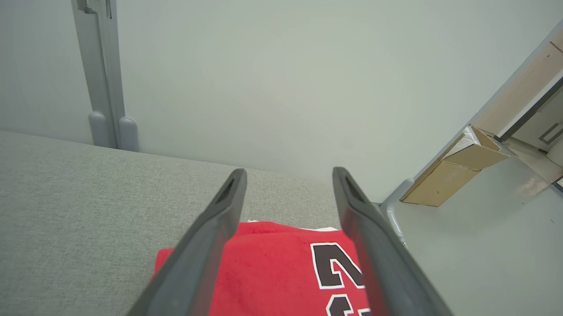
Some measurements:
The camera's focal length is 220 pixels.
What's the camera depth reading for the tan cardboard box at 458,175? Answer in millimetres. No need to be exact. Tell me briefly.
Answer:
Looking through the camera, the tan cardboard box at 458,175 is about 1025 millimetres away.
Pixel 166,230 or pixel 111,121: which one is farther away from the camera? Tell me briefly.
Answer:
Of the pair pixel 166,230 and pixel 111,121, the one farther out is pixel 111,121.
the depth at pixel 208,228? Answer in millimetres. No need to be exact. Tell me briefly.
Answer:
Pixel 208,228 appears at a camera distance of 77 millimetres.
